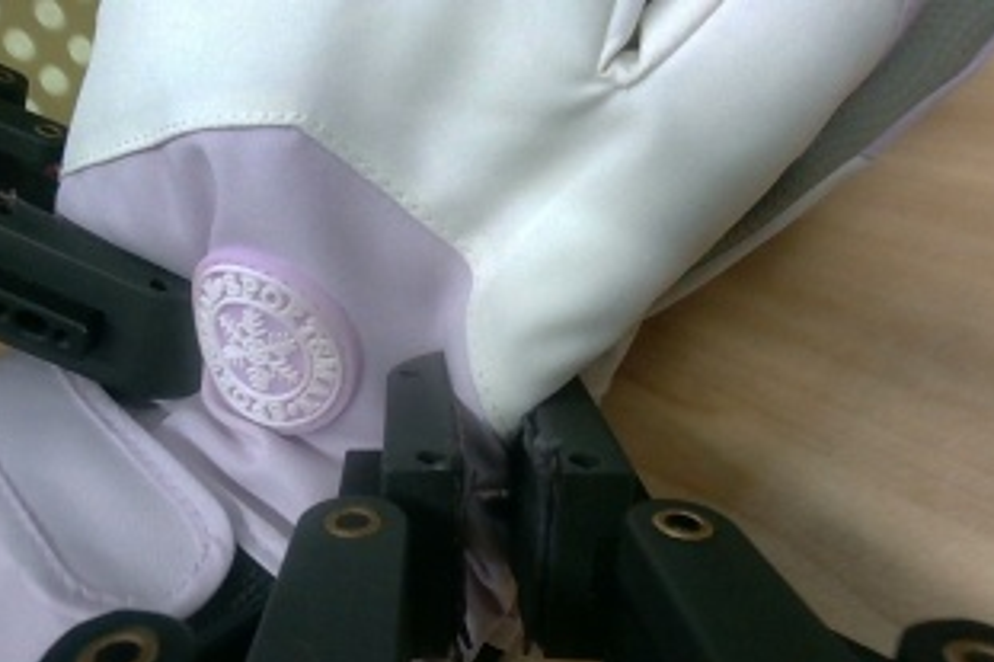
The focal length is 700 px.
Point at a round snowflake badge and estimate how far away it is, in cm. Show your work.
Pixel: (276, 334)
Edge pixels: (255, 253), (299, 430)
Apparent size = √((299 − 255)² + (430 − 253)²) = 182 px
Physical size ≈ 2.5 cm
Distance = focal length × physical size ÷ apparent size = 700 × 2.5 ÷ 182 = 9.6 cm
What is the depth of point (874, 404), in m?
0.12
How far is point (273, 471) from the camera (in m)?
0.10
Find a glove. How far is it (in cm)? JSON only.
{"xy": [426, 177], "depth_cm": 8.4}
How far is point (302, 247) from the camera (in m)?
0.09
